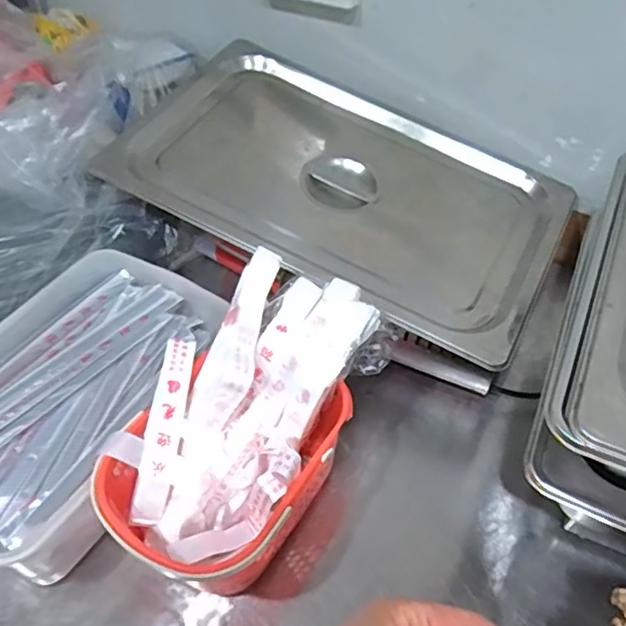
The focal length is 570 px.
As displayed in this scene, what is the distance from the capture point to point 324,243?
0.655 m

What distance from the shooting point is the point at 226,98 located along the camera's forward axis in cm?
78.5

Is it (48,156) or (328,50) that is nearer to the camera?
(48,156)

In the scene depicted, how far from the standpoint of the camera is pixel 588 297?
438 millimetres

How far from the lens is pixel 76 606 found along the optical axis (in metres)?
0.512

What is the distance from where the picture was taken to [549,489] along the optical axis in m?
0.417

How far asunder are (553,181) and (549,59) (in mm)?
150

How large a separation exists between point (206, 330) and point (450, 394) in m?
0.297

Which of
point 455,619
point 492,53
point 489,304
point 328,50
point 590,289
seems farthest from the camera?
point 328,50

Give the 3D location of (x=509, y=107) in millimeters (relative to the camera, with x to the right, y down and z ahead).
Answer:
(253, -265, 729)

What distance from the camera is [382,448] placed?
2.030 feet

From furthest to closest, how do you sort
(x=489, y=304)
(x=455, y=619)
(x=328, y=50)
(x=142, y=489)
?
(x=328, y=50), (x=489, y=304), (x=142, y=489), (x=455, y=619)

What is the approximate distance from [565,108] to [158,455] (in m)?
0.625

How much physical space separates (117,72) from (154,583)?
2.133 feet

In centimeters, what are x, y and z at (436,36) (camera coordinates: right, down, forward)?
(15.7, -35.1, 72.0)

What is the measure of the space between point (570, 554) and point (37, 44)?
1009 millimetres

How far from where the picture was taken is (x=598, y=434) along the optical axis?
0.353 meters

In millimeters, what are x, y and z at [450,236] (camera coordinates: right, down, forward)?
(166, -92, 681)

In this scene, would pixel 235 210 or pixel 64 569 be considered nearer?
pixel 64 569

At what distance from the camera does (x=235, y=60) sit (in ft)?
2.672

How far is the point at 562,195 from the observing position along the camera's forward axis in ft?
2.384

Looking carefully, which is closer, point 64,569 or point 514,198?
point 64,569

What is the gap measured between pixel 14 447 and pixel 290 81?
58.7cm
